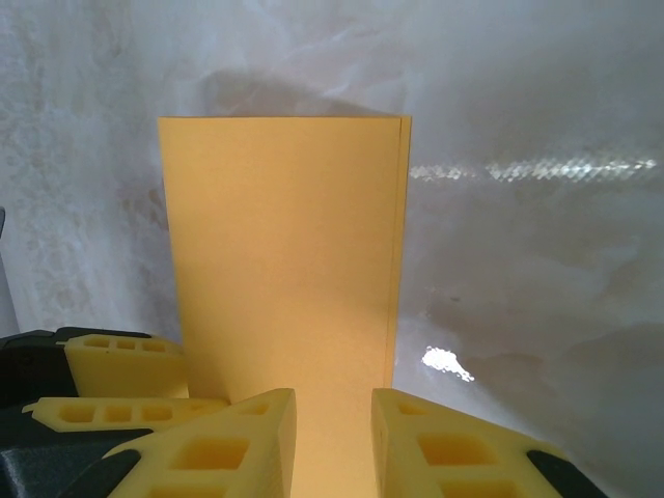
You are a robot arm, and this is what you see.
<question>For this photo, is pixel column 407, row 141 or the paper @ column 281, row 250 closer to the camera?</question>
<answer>pixel column 407, row 141</answer>
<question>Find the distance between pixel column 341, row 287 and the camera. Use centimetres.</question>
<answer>11 cm</answer>
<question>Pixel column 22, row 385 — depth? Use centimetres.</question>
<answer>15 cm</answer>
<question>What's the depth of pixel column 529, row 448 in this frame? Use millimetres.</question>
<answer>63 mm</answer>
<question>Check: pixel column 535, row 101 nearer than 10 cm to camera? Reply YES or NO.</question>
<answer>YES</answer>
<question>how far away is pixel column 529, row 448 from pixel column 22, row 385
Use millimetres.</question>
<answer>175 mm</answer>
